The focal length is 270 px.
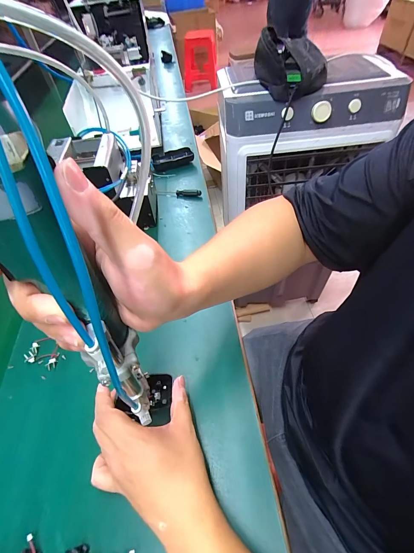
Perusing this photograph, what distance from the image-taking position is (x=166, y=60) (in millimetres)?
1234

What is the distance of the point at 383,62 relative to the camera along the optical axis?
24.47 inches

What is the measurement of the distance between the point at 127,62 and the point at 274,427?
96.5 centimetres

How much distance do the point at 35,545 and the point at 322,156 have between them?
2.764 ft

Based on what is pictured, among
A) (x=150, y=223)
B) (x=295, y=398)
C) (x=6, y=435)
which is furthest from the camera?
(x=150, y=223)

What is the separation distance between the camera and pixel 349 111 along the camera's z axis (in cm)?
59.1

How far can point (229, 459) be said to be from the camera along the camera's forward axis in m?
0.311

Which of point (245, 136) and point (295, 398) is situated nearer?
point (295, 398)

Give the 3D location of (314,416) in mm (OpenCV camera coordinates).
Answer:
(158, 206, 398)

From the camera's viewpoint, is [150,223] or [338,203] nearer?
[338,203]

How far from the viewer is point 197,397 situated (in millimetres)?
360

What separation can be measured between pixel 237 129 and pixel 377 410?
1.936 feet

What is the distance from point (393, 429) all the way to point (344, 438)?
0.074 meters

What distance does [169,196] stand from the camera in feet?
2.075

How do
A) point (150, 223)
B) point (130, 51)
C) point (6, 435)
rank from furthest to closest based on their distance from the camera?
1. point (130, 51)
2. point (150, 223)
3. point (6, 435)

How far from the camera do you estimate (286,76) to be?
58.1 centimetres

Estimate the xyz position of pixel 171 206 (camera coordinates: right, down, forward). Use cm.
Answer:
(-7.9, -15.6, 60.3)

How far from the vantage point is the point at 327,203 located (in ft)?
0.997

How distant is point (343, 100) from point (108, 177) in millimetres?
518

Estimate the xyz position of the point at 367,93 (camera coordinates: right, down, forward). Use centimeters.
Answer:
(34.0, -38.7, 57.1)

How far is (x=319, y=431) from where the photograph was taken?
384 mm

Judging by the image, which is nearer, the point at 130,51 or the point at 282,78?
the point at 282,78

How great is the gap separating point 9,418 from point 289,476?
425 mm
